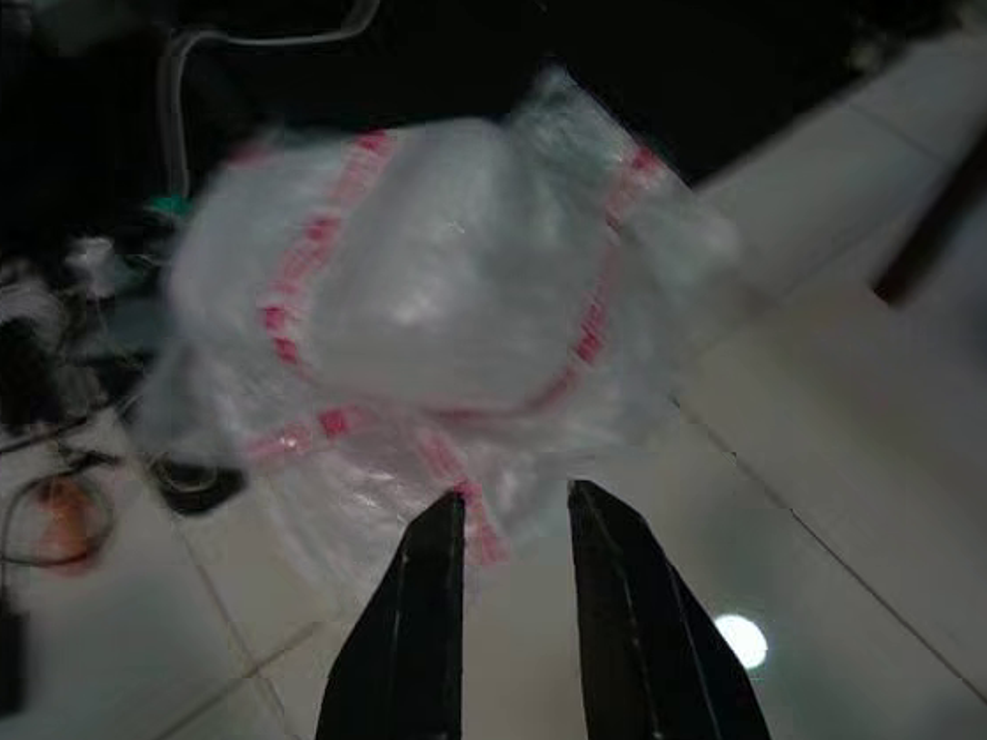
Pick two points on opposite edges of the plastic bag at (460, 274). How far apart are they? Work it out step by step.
Physical size ≈ 63.6 cm
Opposite edges: (250, 469), (620, 127)
Size in pixels = sqrt((620 - 250)^2 + (469 - 127)^2) = 504 px
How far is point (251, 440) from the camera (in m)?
0.802
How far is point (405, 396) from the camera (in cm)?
65.8
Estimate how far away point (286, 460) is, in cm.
80.1
